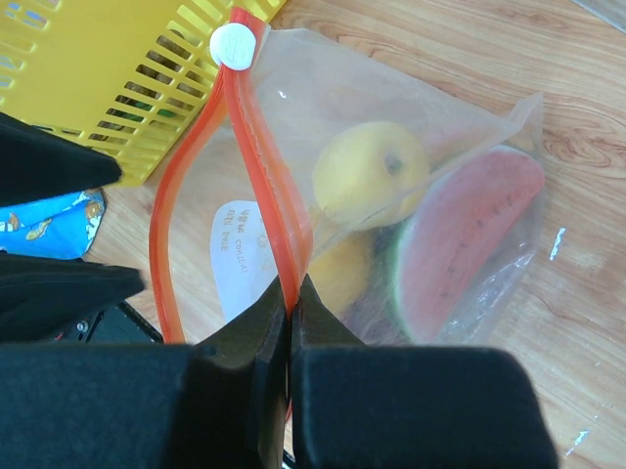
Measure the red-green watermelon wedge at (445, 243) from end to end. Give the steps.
Actual span ~ 16.3 cm
Edges: (395, 314), (513, 149)
Span in the image = sqrt((513 - 395)**2 + (314 - 149)**2) = 203 px
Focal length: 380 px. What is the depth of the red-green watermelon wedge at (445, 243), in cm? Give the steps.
Distance = focal length * actual span / span in the image = 380 * 16.3 / 203 = 30.5 cm
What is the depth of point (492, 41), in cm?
31.0
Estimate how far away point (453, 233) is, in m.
0.307
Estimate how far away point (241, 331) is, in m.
0.088
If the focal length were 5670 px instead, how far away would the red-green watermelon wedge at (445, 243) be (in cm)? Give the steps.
Distance = focal length * actual span / span in the image = 5670 * 16.3 / 203 = 455.3 cm
